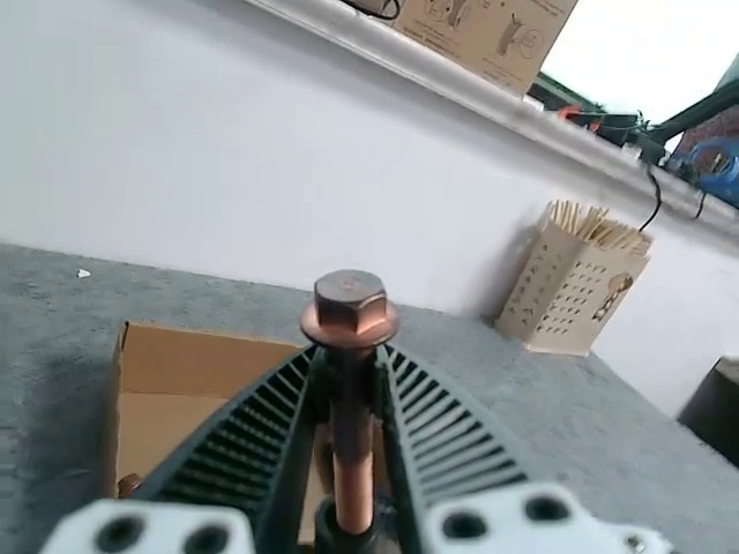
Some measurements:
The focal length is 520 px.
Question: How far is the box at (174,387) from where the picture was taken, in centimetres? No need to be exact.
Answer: Maybe 34 cm.

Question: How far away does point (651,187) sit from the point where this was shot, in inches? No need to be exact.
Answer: 27 in from the camera.

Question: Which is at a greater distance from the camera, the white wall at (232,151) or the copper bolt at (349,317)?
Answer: The white wall is more distant.

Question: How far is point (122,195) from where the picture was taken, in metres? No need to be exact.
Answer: That's 0.44 m.

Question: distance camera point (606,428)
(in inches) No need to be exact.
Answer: Close to 22 in.

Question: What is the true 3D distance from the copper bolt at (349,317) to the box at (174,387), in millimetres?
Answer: It comes to 265 mm.

